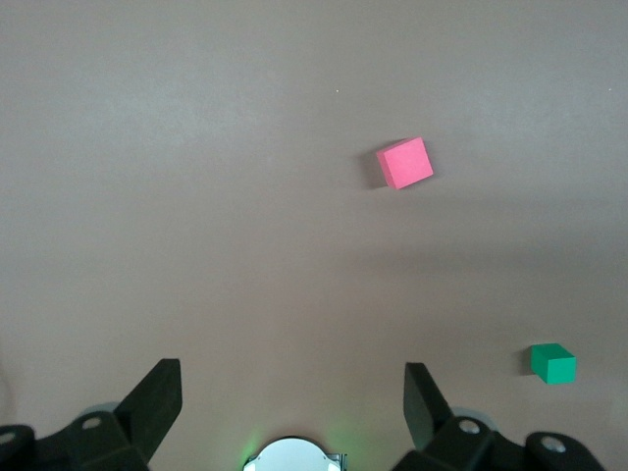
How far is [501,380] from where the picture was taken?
28.24 inches

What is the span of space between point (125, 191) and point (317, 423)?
0.546m

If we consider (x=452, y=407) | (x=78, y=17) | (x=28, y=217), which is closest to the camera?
(x=78, y=17)

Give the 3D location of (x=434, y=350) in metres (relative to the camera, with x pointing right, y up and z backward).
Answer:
(0.216, -0.205, -0.699)

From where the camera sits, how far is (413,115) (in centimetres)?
60.2

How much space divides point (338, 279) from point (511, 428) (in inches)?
18.42

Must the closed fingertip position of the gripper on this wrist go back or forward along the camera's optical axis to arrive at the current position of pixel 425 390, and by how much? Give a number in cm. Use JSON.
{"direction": "back", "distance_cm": 3.8}

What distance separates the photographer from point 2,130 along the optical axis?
1.941ft

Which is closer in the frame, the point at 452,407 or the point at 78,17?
the point at 78,17

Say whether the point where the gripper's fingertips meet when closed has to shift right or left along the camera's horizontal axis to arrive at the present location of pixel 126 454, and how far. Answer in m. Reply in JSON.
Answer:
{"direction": "left", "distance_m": 0.033}

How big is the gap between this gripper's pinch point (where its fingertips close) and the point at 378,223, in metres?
0.498

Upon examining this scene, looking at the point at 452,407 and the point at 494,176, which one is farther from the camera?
the point at 452,407

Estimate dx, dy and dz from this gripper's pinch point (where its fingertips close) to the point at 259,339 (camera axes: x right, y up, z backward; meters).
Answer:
(-0.093, -0.117, -0.521)

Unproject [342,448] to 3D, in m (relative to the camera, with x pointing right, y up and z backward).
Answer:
(0.051, -0.412, -0.744)

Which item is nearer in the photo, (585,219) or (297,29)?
(297,29)

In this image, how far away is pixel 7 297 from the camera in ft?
2.153

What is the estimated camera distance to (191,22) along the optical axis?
0.563 meters

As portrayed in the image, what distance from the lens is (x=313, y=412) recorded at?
723 mm

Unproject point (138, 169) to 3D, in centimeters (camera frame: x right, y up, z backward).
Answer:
(-28.8, 11.4, -61.1)

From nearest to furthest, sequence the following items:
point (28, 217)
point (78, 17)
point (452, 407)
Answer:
1. point (78, 17)
2. point (28, 217)
3. point (452, 407)

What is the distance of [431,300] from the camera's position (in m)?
0.676

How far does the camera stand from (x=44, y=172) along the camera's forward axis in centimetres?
60.8

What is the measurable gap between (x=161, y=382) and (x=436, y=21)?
0.626 meters

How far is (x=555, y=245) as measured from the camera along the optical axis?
0.658 metres

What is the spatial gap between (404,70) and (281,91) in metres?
0.194

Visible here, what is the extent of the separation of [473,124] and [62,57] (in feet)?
2.110

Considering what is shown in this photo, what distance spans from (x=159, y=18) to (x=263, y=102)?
0.631ft
